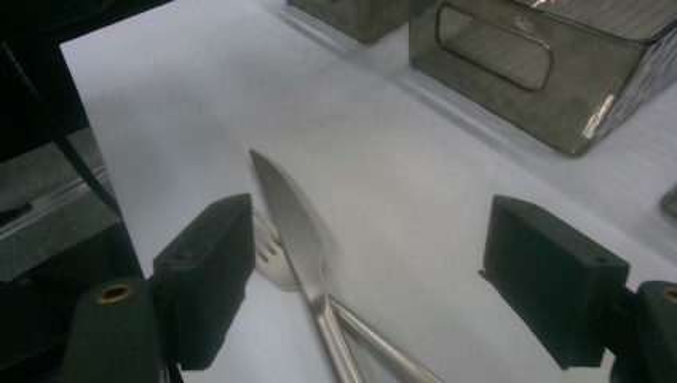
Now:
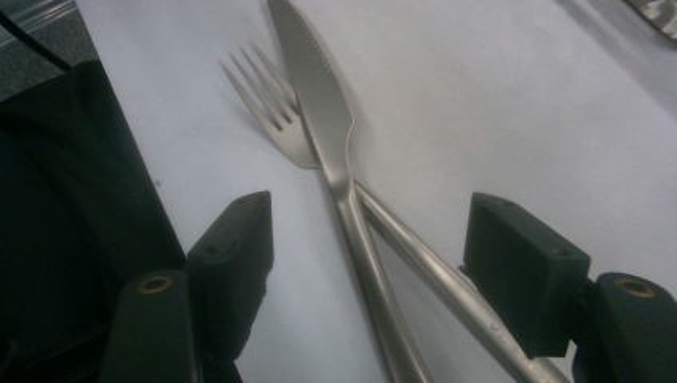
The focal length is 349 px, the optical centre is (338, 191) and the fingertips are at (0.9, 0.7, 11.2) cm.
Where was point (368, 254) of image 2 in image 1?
[346, 361]
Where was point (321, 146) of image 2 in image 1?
[300, 269]
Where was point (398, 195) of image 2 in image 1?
[369, 304]
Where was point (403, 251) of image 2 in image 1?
[382, 358]
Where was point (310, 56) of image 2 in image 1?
[287, 200]
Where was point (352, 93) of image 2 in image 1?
[324, 224]
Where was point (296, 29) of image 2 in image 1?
[276, 181]
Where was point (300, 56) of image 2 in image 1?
[280, 201]
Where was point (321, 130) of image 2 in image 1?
[299, 256]
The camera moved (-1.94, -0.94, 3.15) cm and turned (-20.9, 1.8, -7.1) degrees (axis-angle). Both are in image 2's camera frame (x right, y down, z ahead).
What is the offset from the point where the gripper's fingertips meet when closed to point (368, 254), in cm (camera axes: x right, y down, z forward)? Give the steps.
In image 1: (346, 361)
Lens distortion: small
With the camera's turn undone = (346, 361) rotated by (20.9, -1.8, 7.1) degrees = (323, 221)
Disparity in x = 323 - 368 = -45 px
Pixels from centre = 323 - 338 = -15 px
Depth = (focal length * move right - pixels from centre * move ahead) / disparity = (349 * (-1.94) - (-15) * 3.15) / (-45) = (-677.06 - (-47.25)) / (-45) = -629.81 / (-45) = 14.0 cm
Right of the camera = (x - centre x) * depth / focal length = (368 - 338) * 14.0 / 349 = 1.2 cm
Down from the camera = (y - centre y) * depth / focal length = (254 - 191) * 14.0 / 349 = 2.5 cm
Offset = (right, down, depth) - fingertips = (1.2, 2.5, 14.0) - (0.9, 0.7, 11.2) = (0.3, 1.8, 2.8) cm
Would closing now pinch that exact spot? no
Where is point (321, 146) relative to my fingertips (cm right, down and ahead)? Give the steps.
In image 1: (300, 269)
Lens distortion: small
With the camera's turn undone = (300, 269) rotated by (20.9, -1.8, 7.1) degrees = (288, 134)
Disparity in x = 288 - 321 = -33 px
Pixels from centre = 288 - 338 = -50 px
Depth = (focal length * move right - pixels from centre * move ahead) / disparity = (349 * (-1.94) - (-50) * 3.15) / (-33) = (-677.06 - (-157.5)) / (-33) = -519.56 / (-33) = 15.7 cm
Right of the camera = (x - centre x) * depth / focal length = (321 - 338) * 15.7 / 349 = -0.8 cm
Down from the camera = (y - centre y) * depth / focal length = (146 - 191) * 15.7 / 349 = -2.0 cm
Offset = (right, down, depth) - fingertips = (-0.8, -2.0, 15.7) - (0.9, 0.7, 11.2) = (-1.7, -2.7, 4.5) cm
Would closing now pinch that exact spot? no
